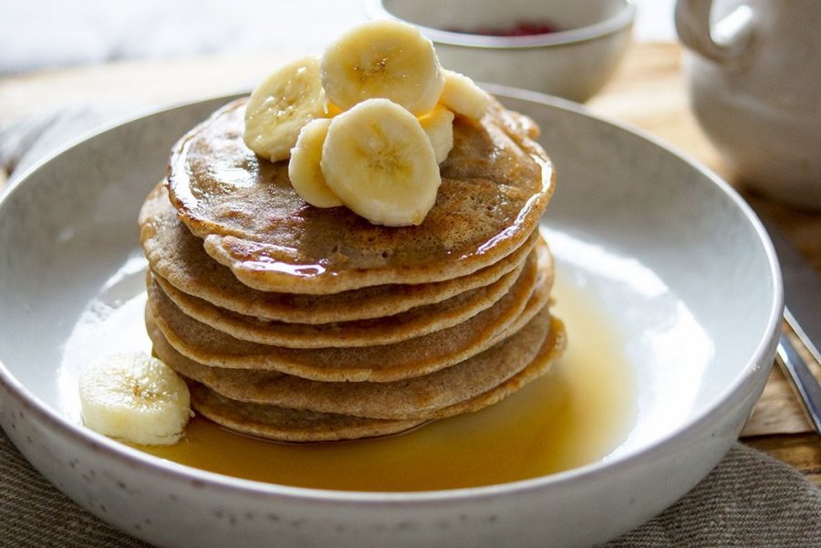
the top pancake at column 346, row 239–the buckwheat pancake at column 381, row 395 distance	4.2 cm
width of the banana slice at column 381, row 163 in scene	3.3 cm
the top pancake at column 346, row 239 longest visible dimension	9.4 cm
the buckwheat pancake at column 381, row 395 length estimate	10.2 cm
